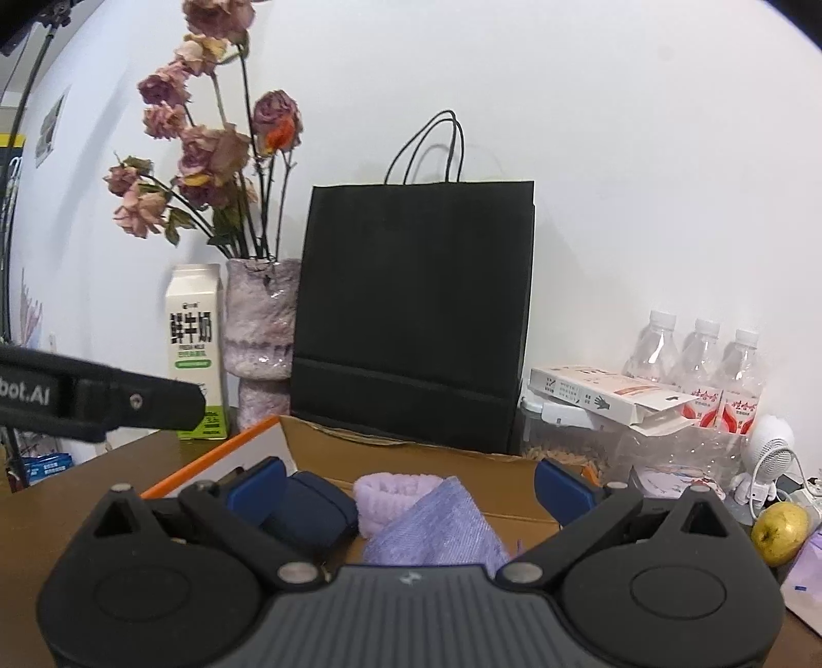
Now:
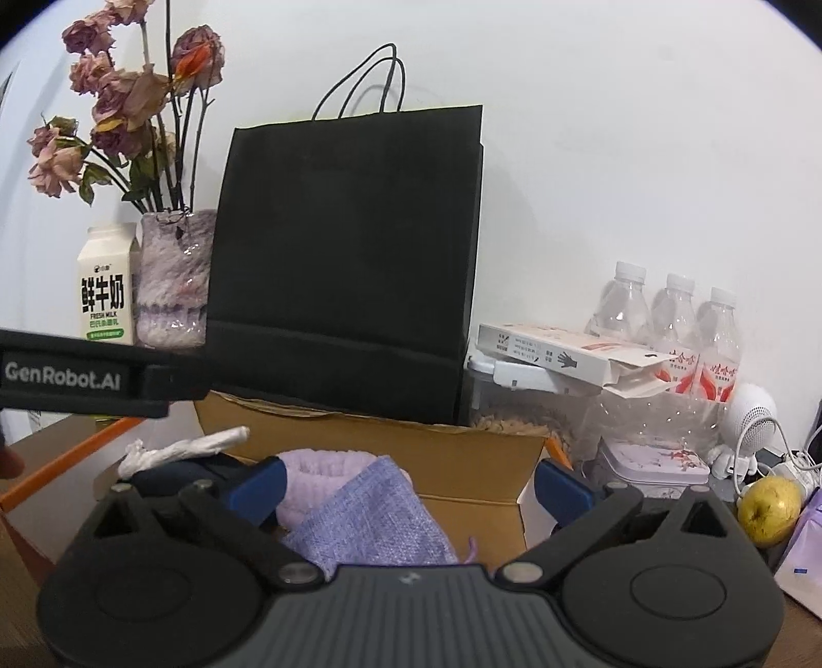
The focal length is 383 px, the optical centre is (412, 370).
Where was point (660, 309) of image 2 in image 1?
[690, 350]
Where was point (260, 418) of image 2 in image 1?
[344, 445]
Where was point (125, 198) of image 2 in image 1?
[210, 242]
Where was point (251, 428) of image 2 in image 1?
[337, 453]
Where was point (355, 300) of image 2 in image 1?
[427, 348]
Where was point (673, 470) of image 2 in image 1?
hidden
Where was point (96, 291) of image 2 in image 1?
[185, 325]
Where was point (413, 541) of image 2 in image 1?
[474, 544]
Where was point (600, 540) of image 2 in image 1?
on the gripper
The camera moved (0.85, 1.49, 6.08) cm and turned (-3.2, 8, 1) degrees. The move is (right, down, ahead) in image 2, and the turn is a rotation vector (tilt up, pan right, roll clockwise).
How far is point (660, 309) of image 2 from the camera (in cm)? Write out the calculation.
In image 1: (690, 350)
Lens distortion: too large to triangulate
Depth by eye ≈ 33.6 cm
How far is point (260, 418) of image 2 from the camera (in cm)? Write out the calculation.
In image 1: (344, 445)
Lens distortion: too large to triangulate
Depth by eye ≈ 30.9 cm
